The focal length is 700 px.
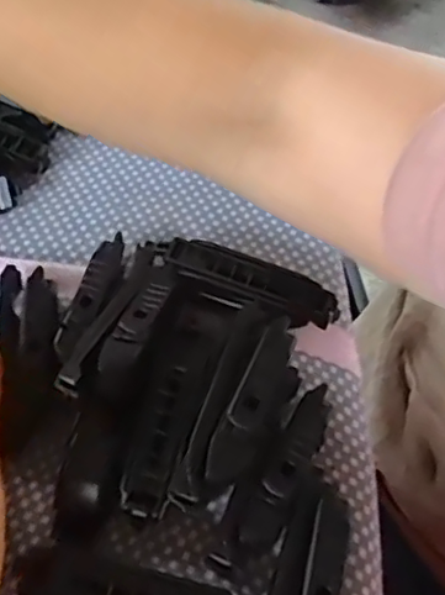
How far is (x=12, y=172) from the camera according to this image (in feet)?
1.105

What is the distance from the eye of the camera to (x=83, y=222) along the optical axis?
0.334 m

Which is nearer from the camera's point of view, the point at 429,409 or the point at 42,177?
the point at 42,177

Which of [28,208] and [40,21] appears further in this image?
[28,208]

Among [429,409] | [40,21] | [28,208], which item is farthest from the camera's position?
[429,409]

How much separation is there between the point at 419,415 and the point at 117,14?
29.0cm

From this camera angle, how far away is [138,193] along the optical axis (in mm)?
345

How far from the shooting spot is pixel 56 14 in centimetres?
25.8

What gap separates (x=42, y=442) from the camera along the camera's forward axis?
0.913ft

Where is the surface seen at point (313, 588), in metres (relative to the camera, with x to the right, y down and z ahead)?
(0.029, 0.094, 0.239)

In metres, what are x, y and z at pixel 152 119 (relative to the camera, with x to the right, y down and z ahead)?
(-0.028, -0.072, 0.272)

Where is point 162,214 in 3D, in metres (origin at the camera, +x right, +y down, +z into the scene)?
(-0.030, -0.042, 0.340)

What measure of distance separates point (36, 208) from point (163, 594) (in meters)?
0.187

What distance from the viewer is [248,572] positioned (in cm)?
26.0

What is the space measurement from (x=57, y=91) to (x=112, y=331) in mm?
101

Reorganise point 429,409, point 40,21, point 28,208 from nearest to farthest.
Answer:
1. point 40,21
2. point 28,208
3. point 429,409

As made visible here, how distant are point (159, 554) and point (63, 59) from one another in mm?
191

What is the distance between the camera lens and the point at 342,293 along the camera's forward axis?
0.327m

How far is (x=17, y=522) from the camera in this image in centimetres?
26.4

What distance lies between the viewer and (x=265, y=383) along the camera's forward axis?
0.839 feet

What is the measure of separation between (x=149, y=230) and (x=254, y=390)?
0.116 meters

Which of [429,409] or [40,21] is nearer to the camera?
[40,21]
